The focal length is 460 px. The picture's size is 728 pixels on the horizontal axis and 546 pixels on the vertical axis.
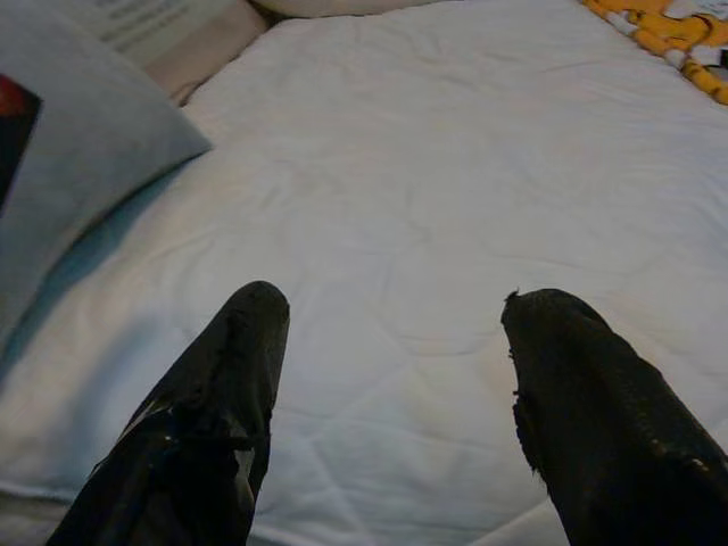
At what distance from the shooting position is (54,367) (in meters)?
0.337

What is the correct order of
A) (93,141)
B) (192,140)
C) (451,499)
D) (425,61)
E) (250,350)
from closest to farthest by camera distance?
(250,350) < (451,499) < (93,141) < (192,140) < (425,61)

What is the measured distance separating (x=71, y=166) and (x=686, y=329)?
0.491 meters

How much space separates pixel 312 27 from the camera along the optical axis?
1.017 metres

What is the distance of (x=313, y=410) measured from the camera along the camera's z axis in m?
0.289

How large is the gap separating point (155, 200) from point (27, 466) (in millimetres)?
271

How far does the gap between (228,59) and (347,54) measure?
25.0 cm

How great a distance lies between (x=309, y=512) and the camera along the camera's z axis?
27.6cm

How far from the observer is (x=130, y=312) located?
1.180ft

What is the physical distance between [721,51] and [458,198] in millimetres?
448

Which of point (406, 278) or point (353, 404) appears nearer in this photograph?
point (353, 404)

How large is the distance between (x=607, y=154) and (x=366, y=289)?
30.1 centimetres

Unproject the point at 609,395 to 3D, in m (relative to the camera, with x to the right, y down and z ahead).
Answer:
(0.035, 0.018, 0.064)

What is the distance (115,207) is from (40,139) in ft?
0.380

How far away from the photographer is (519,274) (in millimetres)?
346

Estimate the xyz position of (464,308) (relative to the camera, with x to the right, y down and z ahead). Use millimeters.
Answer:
(73, 31, 326)

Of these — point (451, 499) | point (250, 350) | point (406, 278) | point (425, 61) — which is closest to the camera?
point (250, 350)

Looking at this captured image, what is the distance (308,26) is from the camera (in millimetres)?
1032

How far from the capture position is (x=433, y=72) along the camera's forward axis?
2.321 feet

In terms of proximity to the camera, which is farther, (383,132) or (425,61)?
(425,61)

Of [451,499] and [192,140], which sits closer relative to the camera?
[451,499]

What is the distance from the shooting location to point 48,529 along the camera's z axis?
33.0cm

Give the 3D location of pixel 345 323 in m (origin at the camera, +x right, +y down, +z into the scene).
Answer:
(-0.012, 0.041, 0.326)
